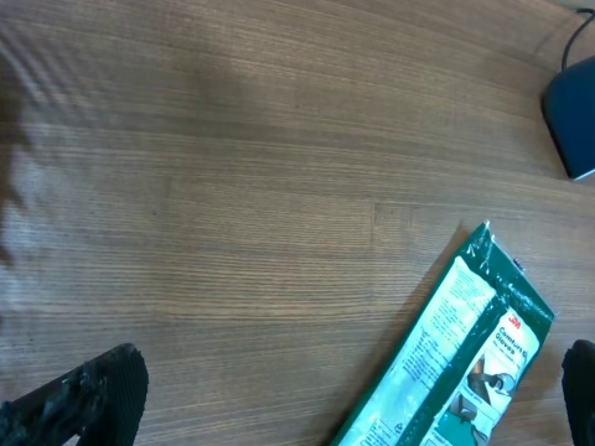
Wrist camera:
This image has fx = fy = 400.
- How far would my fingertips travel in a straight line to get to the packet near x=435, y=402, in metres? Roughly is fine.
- 0.28 metres, roughly.
